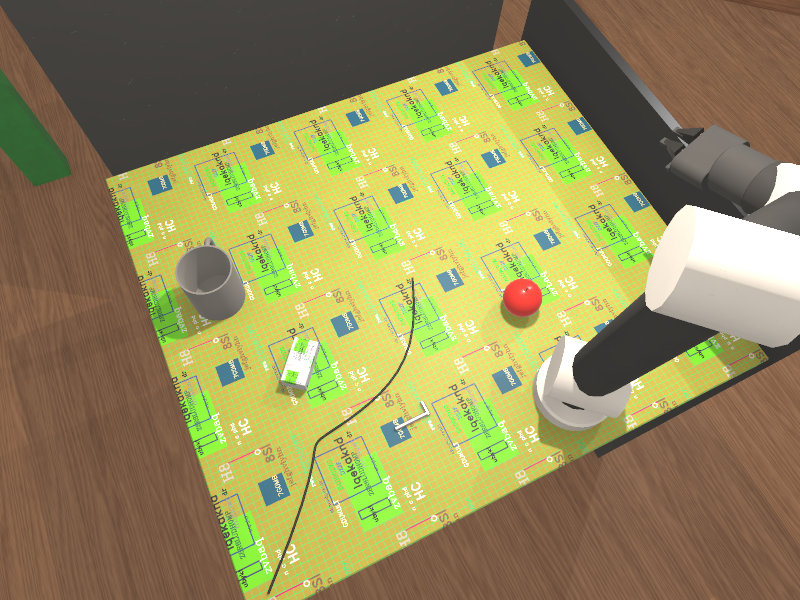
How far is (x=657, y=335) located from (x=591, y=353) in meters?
0.181

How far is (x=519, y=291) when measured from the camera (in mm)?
1018

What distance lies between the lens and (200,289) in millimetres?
1062

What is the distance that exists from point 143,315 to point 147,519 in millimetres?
666

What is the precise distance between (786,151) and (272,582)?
8.413 ft

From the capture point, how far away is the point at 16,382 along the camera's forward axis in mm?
1909

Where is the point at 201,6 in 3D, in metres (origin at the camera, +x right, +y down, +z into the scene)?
(-0.364, -0.539, 1.089)

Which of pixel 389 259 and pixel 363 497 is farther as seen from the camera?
pixel 389 259

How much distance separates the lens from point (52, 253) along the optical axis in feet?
6.922

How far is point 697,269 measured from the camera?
19.21 inches

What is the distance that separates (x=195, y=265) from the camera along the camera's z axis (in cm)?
101.7

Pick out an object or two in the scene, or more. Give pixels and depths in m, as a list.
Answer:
- mug (207,277): 1.069 m

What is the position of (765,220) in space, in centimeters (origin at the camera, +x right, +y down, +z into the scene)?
(34.7, -7.5, 56.4)

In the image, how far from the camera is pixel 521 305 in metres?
1.017

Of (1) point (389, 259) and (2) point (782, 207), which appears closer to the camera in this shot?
(2) point (782, 207)

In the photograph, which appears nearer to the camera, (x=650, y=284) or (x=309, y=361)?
(x=650, y=284)

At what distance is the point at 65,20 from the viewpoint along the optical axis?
1.002m

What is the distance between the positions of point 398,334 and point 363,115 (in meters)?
0.500
